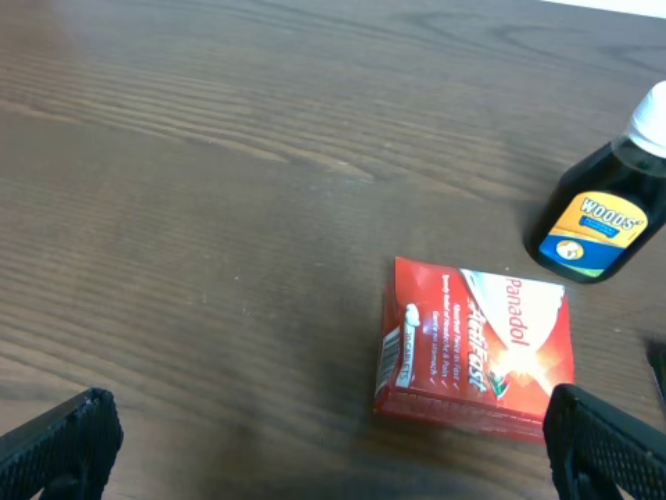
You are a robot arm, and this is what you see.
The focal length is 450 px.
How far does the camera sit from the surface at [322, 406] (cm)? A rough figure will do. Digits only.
21
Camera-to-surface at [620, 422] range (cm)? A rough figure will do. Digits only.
7
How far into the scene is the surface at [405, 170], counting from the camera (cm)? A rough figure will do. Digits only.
32
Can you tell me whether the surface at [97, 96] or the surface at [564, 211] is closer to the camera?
surface at [564, 211]
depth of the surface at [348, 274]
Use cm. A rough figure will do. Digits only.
26
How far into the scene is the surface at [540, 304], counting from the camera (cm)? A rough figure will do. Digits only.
22
